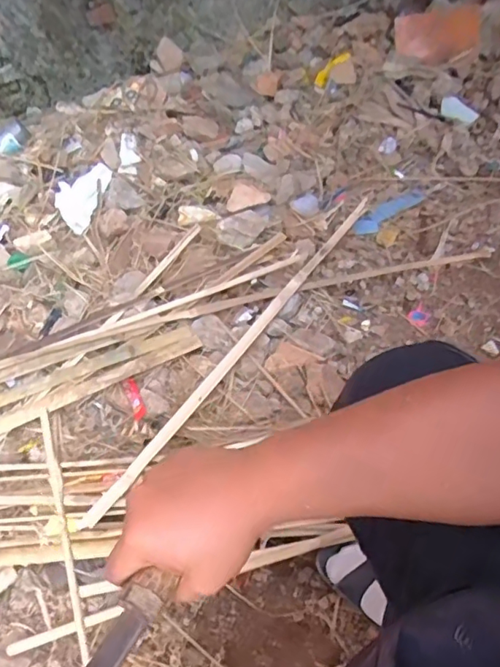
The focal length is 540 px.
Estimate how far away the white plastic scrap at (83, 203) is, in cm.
115.8
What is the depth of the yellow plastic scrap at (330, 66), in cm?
137.4
